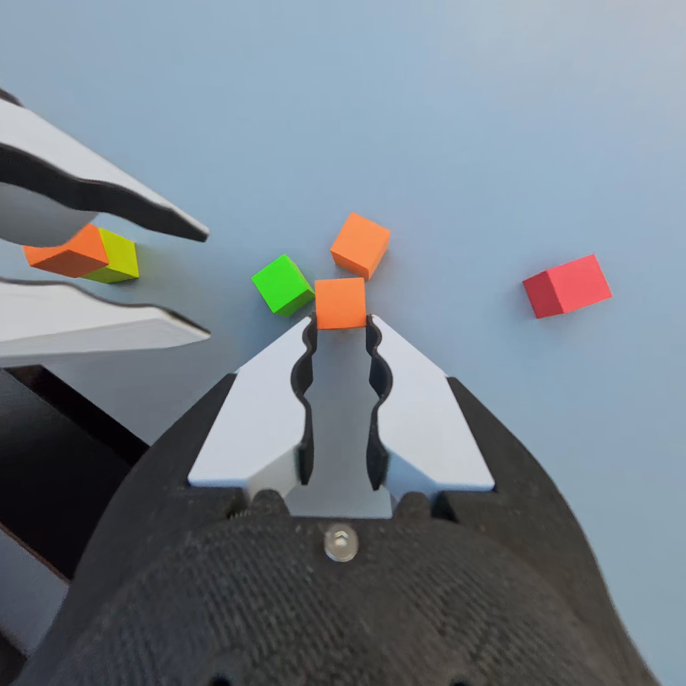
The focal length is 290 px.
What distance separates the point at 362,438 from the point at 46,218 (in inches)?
7.35

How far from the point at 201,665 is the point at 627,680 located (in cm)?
5.8

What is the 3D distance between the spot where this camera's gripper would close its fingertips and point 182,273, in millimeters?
126

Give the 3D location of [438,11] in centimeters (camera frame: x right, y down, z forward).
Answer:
(6.2, -21.3, 18.5)

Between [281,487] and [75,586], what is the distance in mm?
37

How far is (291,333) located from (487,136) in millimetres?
182

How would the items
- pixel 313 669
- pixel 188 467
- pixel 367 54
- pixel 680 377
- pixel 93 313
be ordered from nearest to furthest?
pixel 313 669
pixel 188 467
pixel 93 313
pixel 680 377
pixel 367 54

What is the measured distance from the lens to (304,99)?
193mm

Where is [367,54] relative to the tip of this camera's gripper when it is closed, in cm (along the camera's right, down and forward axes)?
(1.6, -17.5, 3.7)

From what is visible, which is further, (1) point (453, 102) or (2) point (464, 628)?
(1) point (453, 102)

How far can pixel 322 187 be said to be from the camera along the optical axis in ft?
0.628

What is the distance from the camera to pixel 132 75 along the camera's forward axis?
8.06 inches

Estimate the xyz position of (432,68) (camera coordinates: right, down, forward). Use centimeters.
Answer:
(5.7, -17.7, 18.5)

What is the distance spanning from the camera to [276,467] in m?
0.067

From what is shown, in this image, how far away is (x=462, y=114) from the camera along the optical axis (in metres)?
0.183

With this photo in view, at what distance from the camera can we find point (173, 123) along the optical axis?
0.661 ft

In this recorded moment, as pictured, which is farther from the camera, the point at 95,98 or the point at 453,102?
the point at 95,98

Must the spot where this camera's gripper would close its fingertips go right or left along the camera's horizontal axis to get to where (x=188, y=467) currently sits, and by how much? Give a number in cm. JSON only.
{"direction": "left", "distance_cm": 3.5}

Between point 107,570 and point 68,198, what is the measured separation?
121 mm

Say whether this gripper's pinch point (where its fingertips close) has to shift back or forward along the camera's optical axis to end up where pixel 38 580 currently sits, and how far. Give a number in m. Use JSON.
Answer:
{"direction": "forward", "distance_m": 0.053}

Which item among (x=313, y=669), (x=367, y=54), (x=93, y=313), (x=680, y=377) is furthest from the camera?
(x=367, y=54)

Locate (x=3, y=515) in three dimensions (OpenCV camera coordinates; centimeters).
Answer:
(-24.7, 12.5, 20.9)

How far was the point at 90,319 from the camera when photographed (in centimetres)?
9.0

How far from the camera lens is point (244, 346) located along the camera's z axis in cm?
19.5

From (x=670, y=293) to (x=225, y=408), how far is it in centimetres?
24.8

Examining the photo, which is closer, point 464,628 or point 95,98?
point 464,628

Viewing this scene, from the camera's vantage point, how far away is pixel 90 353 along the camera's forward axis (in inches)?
3.78
